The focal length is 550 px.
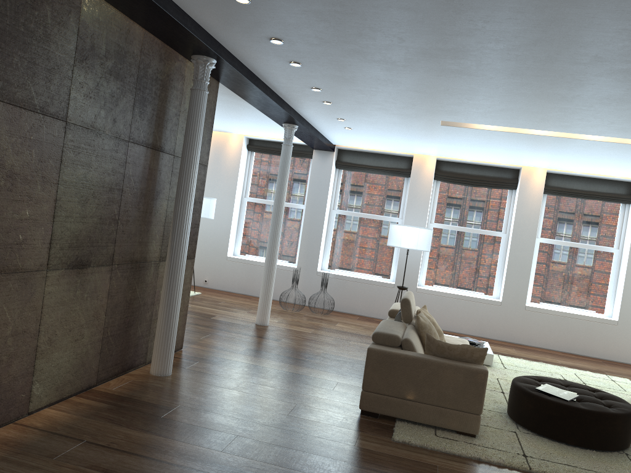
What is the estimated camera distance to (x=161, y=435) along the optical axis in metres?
3.70

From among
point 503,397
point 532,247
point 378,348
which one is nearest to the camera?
point 378,348

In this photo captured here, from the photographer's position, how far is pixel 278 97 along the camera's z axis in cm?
647

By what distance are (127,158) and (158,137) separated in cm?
51

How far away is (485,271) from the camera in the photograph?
976cm

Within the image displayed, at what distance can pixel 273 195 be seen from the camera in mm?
10681

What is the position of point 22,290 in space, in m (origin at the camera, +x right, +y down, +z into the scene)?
(-1.87, 0.34, 3.48)

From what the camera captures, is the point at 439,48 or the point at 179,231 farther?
the point at 179,231

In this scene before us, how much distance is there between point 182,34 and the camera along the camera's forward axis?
4.32 m

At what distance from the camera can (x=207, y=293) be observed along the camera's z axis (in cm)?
995

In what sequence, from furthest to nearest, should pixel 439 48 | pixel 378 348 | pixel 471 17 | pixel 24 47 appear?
pixel 378 348 → pixel 439 48 → pixel 471 17 → pixel 24 47

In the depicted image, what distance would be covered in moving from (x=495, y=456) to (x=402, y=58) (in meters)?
3.20

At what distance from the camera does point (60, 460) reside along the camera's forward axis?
3.17 meters

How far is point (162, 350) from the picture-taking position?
493cm

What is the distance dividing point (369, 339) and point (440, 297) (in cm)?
226

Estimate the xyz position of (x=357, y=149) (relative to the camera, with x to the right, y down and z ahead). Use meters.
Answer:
(0.77, -1.60, 10.00)

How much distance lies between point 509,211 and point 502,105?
463cm

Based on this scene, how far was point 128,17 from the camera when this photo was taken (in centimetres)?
408

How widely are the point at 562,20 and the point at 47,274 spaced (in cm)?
367

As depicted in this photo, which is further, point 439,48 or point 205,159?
point 205,159

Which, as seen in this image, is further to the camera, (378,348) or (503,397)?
(503,397)

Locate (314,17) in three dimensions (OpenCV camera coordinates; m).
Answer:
(-0.01, -1.53, 3.83)

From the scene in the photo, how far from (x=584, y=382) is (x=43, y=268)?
6.48 m
